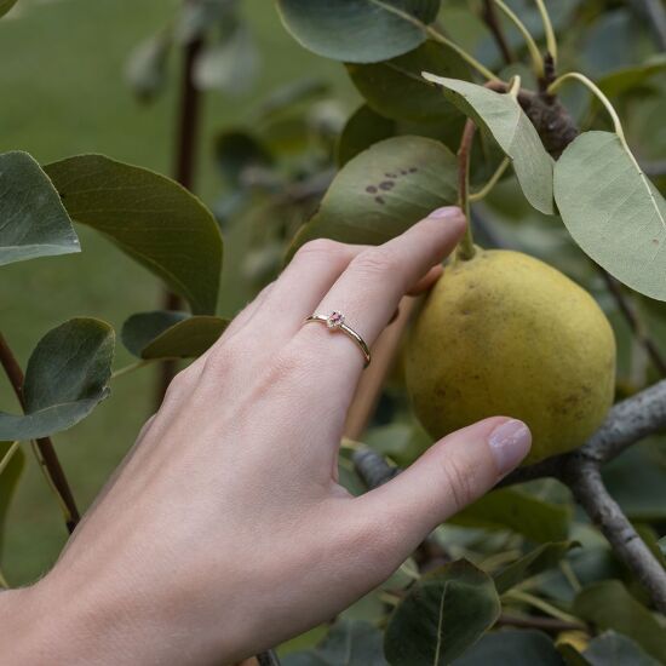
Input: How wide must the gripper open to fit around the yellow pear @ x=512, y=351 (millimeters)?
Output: 67 mm
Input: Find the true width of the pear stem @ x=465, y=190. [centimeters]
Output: 0.4 cm
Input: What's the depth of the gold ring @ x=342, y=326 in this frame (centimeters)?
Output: 51.7 cm
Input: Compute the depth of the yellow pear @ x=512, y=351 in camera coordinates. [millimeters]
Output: 549 mm
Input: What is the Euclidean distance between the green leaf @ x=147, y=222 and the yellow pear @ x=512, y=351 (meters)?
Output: 0.128 m
